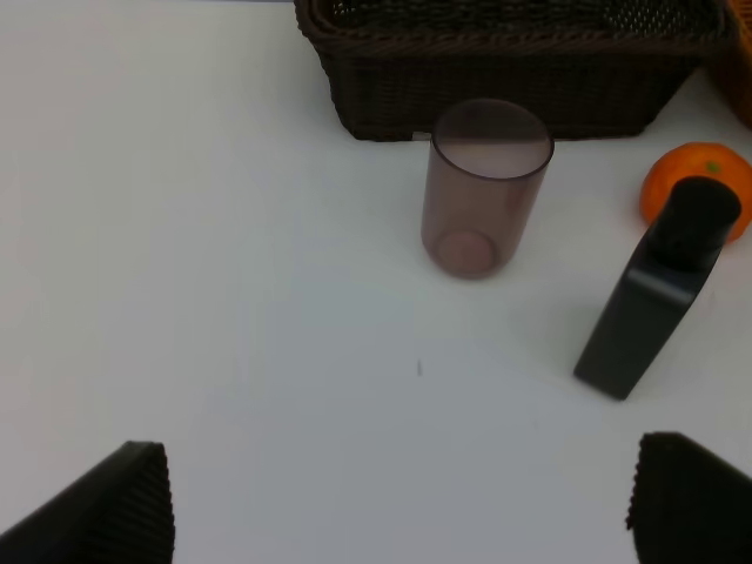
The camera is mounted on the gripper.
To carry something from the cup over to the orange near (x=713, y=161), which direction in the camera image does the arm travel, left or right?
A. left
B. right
B

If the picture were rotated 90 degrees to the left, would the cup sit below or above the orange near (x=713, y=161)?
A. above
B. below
B

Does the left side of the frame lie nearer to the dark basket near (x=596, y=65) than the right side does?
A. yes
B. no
B

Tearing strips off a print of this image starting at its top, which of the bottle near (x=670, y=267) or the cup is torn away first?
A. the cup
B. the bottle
A

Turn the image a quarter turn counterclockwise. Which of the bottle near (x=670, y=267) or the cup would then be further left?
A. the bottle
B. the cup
B

